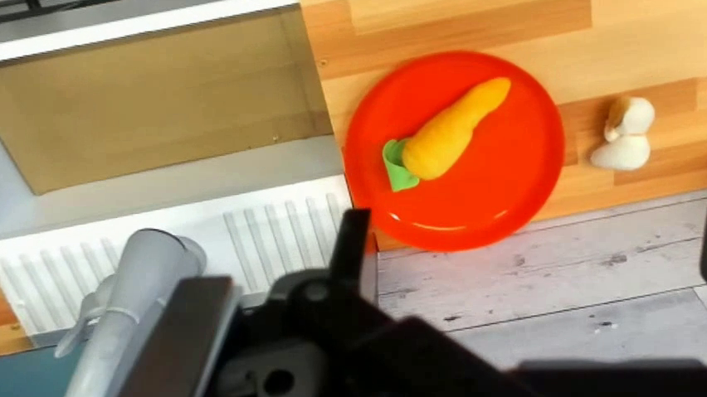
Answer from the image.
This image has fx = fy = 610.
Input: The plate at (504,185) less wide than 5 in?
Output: No
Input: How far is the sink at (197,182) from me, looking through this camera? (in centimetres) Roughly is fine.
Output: 59 cm
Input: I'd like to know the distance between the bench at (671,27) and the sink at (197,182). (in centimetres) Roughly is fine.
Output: 46 cm
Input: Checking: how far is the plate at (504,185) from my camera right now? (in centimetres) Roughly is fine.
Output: 55 cm
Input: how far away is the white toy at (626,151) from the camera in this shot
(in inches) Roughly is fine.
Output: 21 in
